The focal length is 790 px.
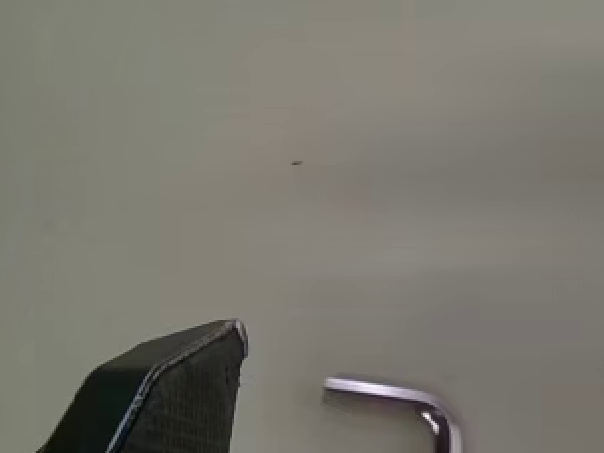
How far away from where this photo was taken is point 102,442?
68 millimetres

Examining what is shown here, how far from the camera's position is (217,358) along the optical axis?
3.64 inches

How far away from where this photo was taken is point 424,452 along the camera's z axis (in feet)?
0.469

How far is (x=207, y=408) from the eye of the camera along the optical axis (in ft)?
0.288

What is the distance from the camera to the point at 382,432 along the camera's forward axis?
5.70 inches

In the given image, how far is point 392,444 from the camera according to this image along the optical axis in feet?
0.472
